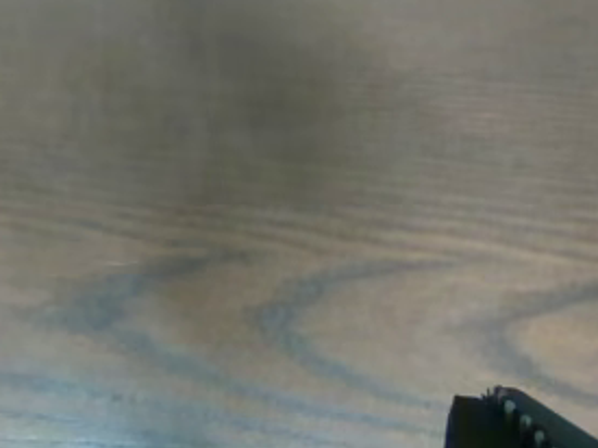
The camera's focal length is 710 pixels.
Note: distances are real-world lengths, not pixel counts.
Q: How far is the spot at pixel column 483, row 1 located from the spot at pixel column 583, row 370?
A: Approx. 213 mm
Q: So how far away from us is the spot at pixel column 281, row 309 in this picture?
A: Approx. 368 mm
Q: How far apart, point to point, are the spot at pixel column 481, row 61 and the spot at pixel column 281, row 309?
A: Approx. 184 mm
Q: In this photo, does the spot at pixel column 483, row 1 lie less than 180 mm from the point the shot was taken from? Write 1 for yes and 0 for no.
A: 0
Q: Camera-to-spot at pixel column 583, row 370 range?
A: Approx. 381 mm
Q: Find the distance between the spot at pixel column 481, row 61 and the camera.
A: Approx. 416 mm
